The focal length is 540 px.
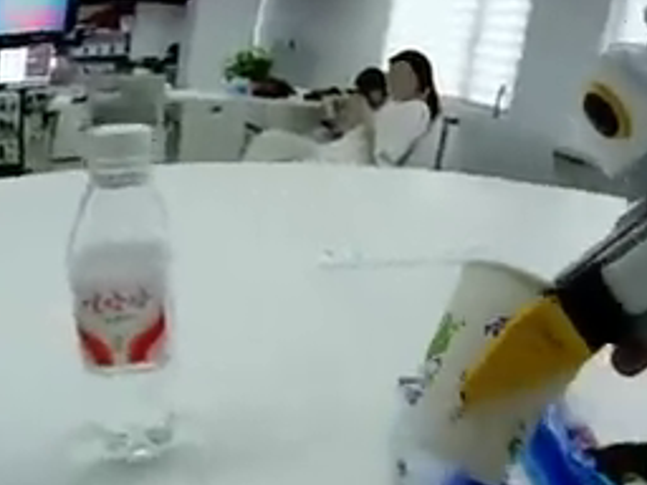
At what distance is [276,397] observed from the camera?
1.140ft

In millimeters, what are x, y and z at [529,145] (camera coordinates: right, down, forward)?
(885, -467, 2241)

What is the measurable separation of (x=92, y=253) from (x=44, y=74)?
11.214 ft

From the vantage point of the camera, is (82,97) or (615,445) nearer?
(615,445)

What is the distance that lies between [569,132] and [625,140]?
322.6 cm

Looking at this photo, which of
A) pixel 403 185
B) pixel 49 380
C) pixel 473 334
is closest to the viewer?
pixel 473 334

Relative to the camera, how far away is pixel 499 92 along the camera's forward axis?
11.851 feet

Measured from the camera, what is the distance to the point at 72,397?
1.060 ft

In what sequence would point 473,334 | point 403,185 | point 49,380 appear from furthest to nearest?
point 403,185 > point 49,380 > point 473,334

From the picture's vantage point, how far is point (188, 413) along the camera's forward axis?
32.1cm

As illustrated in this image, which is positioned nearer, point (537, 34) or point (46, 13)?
point (46, 13)

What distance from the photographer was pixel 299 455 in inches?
11.53

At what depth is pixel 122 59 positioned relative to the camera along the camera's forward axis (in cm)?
640.5

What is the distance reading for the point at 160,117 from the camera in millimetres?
3079

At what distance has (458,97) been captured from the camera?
13.205 ft

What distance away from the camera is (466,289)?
210 mm

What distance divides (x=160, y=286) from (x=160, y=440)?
0.095 meters

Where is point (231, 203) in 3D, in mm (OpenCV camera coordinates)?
(-139, -62, 804)

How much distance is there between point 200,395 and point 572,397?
0.288m

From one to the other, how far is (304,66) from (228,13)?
1.137 m

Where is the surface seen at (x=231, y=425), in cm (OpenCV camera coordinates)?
(-5.9, 11.0, 31.4)

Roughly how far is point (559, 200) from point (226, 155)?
2.415 metres
